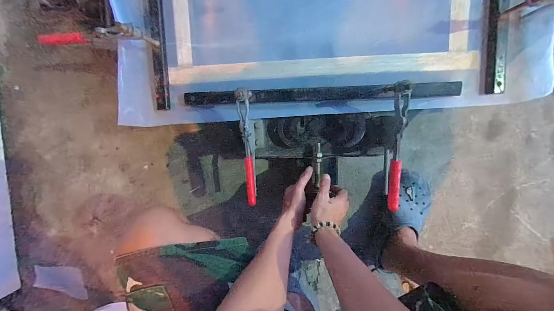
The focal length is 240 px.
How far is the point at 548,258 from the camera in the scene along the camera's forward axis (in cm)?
62.0

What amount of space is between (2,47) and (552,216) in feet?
5.15

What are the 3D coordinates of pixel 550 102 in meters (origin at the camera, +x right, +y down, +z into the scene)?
(0.661, -0.127, 0.576)

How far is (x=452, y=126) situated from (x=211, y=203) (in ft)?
2.17

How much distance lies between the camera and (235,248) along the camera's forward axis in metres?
0.43

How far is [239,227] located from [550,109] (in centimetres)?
83.4

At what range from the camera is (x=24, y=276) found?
0.76 m

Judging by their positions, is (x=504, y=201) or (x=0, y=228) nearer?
(x=504, y=201)

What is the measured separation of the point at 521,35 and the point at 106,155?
1051 millimetres

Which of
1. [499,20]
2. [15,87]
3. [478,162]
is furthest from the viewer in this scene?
[15,87]

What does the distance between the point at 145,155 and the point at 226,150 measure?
0.24 m

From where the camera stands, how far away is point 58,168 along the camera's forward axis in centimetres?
71.9

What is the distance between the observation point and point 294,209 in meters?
0.50

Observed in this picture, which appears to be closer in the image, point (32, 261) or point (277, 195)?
point (277, 195)

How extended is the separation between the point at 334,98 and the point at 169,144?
1.508 ft

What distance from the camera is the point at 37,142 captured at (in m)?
0.71

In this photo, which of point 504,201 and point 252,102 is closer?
point 252,102

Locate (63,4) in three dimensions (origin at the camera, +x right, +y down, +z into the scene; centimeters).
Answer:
(-52.3, -37.1, 58.3)

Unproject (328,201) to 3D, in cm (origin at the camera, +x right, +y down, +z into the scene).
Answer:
(10.5, 9.4, 48.4)

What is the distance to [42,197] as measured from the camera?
2.398 feet

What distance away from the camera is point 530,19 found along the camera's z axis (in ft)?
1.54

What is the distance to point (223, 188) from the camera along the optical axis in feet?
2.19

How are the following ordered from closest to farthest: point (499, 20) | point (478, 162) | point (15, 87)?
1. point (499, 20)
2. point (478, 162)
3. point (15, 87)
